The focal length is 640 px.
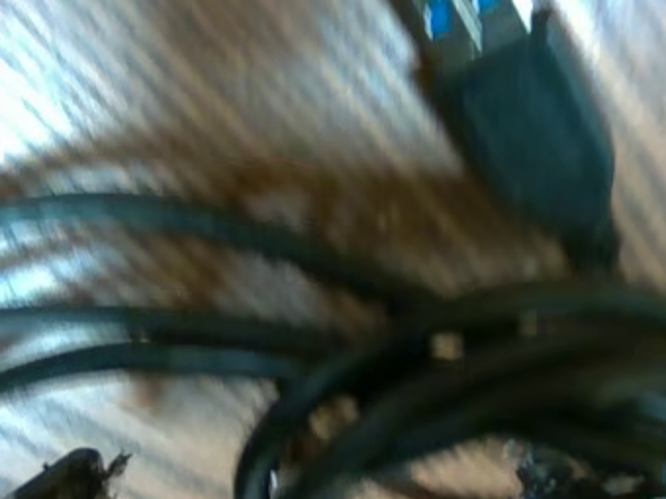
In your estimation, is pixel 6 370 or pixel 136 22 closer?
pixel 136 22

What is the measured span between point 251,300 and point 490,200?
39 mm

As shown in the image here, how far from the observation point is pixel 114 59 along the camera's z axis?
0.263 ft

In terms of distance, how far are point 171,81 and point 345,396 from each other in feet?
0.165

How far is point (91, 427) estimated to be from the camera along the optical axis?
0.351 feet

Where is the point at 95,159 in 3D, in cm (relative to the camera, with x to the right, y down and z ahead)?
(-3.2, -1.2, 8.6)

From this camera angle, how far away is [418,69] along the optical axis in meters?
0.084

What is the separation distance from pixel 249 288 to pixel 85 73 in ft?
0.124

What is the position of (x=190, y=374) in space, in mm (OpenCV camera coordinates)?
(-23, 20, 102)

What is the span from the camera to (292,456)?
0.097 m

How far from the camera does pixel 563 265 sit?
0.100 metres

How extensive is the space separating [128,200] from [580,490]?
0.233ft

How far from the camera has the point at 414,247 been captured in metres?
0.096

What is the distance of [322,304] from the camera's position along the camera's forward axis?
99mm

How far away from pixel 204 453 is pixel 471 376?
5.3cm

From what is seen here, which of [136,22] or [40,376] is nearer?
[136,22]

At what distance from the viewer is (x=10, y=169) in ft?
0.280

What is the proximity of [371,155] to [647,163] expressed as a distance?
0.041 metres

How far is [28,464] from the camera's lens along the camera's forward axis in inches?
4.31

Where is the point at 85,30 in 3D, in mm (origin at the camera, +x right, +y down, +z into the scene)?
(-31, -27, 78)
